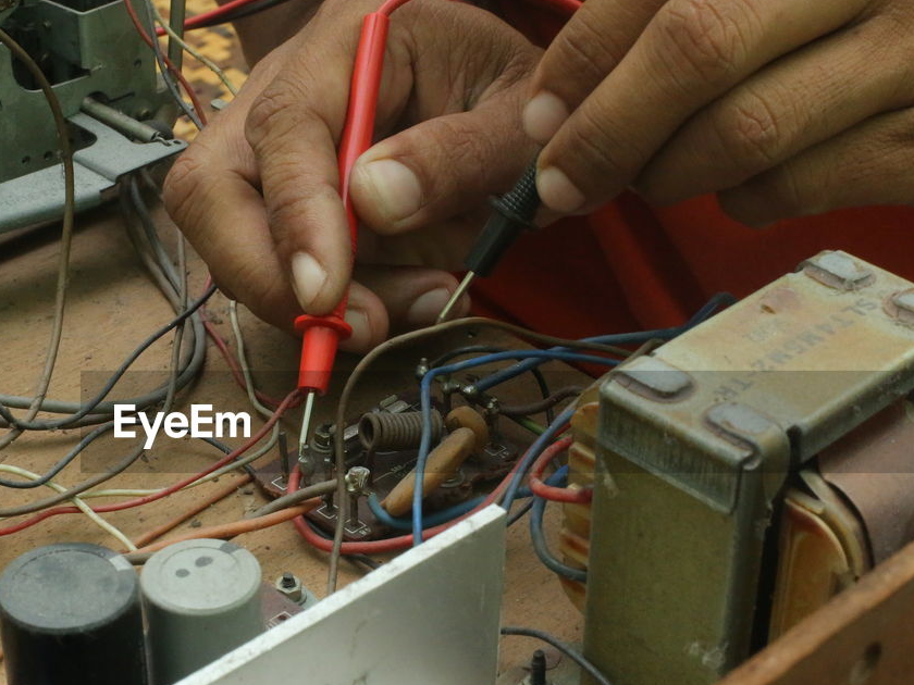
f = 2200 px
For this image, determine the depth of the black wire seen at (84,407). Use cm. 64.0 cm
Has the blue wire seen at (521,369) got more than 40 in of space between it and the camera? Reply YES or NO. NO
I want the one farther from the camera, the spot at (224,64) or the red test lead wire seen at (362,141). the spot at (224,64)
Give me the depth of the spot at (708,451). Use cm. 47.0 cm
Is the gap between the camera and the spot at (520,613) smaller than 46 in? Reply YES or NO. YES
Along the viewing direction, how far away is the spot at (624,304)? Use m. 0.772 m
